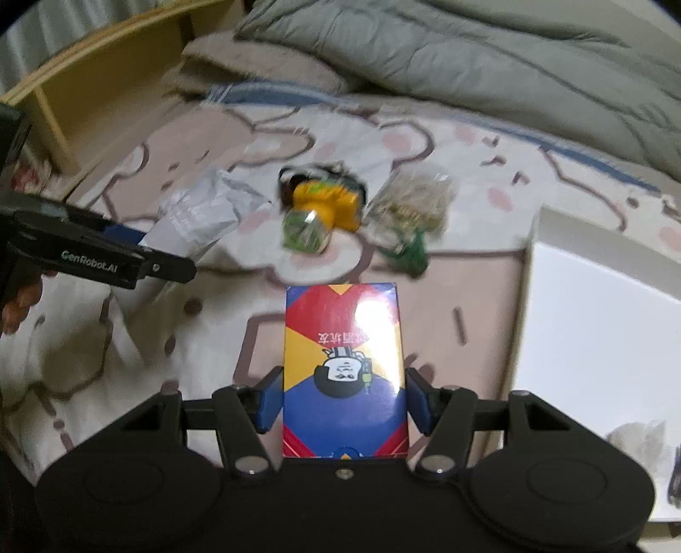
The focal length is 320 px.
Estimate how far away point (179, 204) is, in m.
0.21
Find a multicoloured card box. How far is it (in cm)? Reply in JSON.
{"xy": [344, 371], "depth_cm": 13.1}
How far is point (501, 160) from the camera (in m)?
0.38
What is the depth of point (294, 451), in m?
0.12
